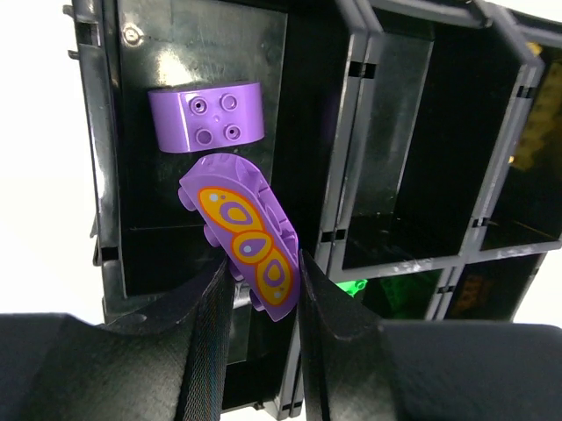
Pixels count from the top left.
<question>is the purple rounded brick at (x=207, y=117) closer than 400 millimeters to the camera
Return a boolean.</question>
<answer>True</answer>
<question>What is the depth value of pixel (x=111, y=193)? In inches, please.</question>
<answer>It's roughly 5.6 inches from the lens.</answer>
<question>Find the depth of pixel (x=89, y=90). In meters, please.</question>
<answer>Roughly 0.127 meters.</answer>
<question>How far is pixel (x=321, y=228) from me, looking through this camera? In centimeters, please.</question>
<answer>I'd say 19.0 centimeters.</answer>
